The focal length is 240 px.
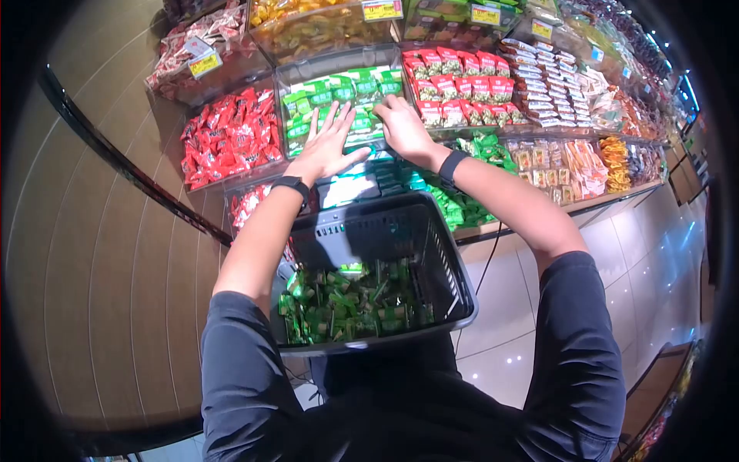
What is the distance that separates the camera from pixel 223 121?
469 millimetres

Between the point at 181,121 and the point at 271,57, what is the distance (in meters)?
0.301

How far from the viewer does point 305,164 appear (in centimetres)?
39.0

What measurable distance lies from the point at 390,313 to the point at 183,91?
0.785m

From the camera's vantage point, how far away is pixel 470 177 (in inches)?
12.15

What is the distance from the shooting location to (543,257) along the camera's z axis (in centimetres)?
22.2

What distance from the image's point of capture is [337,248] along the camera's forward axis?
64.1 centimetres

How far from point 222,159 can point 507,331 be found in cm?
133.9

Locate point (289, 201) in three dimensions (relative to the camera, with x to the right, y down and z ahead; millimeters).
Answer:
(-104, -43, 326)

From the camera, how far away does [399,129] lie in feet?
1.252

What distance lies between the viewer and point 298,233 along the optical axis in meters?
0.610

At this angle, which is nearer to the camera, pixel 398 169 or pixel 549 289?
pixel 549 289

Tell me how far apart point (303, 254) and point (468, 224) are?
0.471m

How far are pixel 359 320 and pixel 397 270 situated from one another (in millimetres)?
181

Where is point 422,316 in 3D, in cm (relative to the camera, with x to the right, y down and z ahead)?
(15.5, 21.7, 56.3)

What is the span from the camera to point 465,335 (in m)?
1.017

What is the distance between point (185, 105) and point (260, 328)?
0.646 meters

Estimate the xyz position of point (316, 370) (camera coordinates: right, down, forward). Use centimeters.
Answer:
(-12.5, 38.3, 56.5)

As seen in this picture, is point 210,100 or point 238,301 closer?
point 238,301

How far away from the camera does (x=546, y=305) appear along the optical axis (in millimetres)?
195
